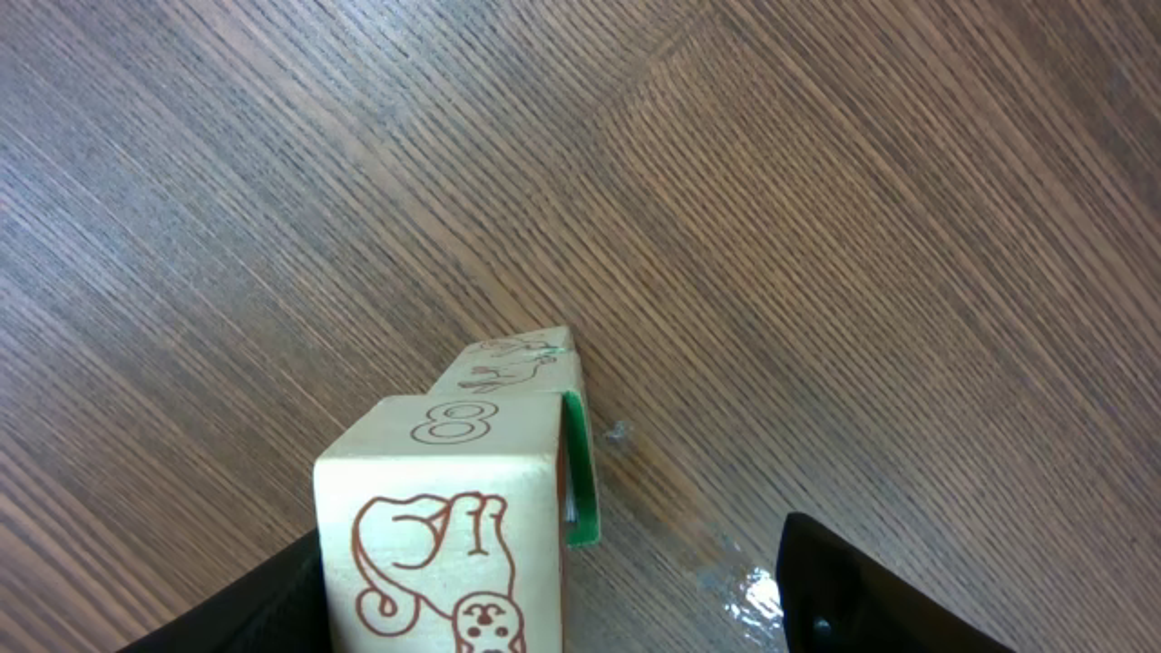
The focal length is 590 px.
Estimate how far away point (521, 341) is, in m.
0.148
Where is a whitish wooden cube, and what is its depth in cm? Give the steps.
Location: (441, 472)
Opposite edges: (320, 523), (561, 523)
Size in the image = 561 - 320 = 241 px
Real size ≈ 3.0 cm
Distance = focal length × real size / size in the image = 590 × 3.0 / 241 = 7.3 cm
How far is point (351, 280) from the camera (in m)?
0.159
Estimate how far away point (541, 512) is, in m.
0.074
